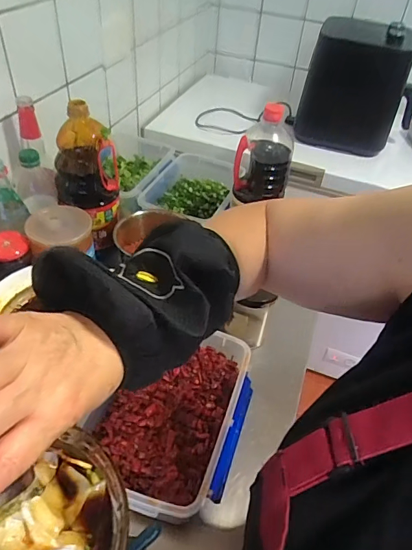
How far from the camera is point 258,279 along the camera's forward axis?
376mm

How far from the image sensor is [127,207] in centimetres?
95.9

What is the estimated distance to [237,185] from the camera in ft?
2.907

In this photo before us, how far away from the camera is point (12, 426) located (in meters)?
0.204

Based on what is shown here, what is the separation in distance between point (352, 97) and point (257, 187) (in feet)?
1.807

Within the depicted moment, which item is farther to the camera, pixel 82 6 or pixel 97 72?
pixel 97 72

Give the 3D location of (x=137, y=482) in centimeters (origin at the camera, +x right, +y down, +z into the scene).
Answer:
(-8.2, 25.0, 51.0)

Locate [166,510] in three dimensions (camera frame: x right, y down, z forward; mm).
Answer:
(-43, 254, 456)

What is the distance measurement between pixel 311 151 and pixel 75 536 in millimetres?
1212

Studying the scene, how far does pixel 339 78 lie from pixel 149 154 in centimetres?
54.8

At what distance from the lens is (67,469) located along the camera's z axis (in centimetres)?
33.0

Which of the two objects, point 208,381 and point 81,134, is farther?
point 81,134

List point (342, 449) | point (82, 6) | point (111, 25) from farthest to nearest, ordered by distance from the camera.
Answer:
1. point (111, 25)
2. point (82, 6)
3. point (342, 449)

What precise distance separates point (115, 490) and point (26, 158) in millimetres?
581

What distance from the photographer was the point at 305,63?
1817mm

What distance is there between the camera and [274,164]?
0.787m

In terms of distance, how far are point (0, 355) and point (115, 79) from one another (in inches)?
42.65

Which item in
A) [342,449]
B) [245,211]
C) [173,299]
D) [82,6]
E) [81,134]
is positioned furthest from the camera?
[82,6]

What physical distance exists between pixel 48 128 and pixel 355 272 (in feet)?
2.872

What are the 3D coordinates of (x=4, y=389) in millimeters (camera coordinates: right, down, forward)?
(-98, 56, 206)

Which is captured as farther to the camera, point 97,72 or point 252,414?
point 97,72

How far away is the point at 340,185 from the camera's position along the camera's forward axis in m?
1.237

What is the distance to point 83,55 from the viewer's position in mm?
970
